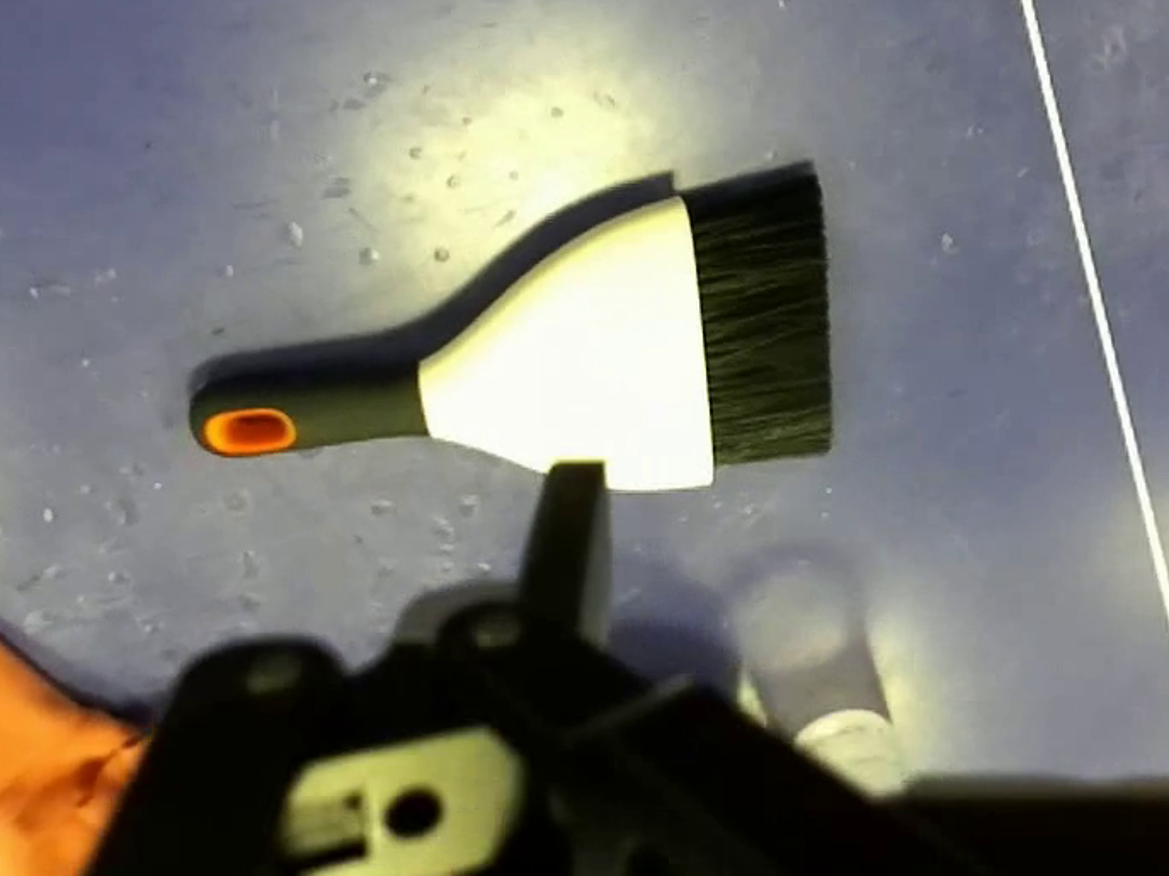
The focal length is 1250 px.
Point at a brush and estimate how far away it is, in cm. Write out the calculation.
Position in the image: (593, 363)
Edges: (193, 385), (828, 316)
Span in the image = √((828 − 193)² + (385 − 316)²) = 639 px
Physical span ≈ 29.0 cm
Distance = focal length × physical span / span in the image = 1250 × 29.0 / 639 = 56.7 cm
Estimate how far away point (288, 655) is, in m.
0.108
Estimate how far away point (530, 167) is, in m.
0.538
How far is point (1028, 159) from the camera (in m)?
0.585
